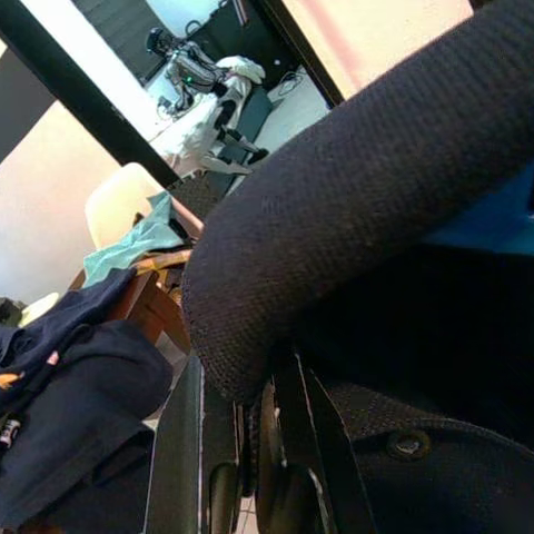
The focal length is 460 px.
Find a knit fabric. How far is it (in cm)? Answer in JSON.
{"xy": [458, 116], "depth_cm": 5.4}
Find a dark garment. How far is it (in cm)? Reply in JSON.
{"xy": [9, 350], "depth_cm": 63.5}
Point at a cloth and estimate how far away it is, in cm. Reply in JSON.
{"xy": [152, 234], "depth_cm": 104.6}
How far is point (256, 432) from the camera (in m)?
0.069
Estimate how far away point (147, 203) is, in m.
1.150
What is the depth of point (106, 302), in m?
0.715
